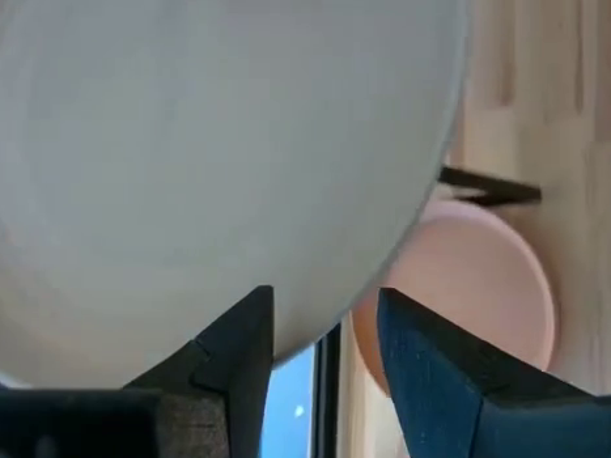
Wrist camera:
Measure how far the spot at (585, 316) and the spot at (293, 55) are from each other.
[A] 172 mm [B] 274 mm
B
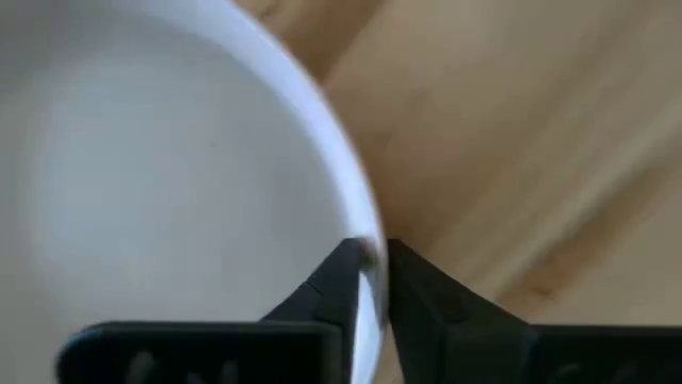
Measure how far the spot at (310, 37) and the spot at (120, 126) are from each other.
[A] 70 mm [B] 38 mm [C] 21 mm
A
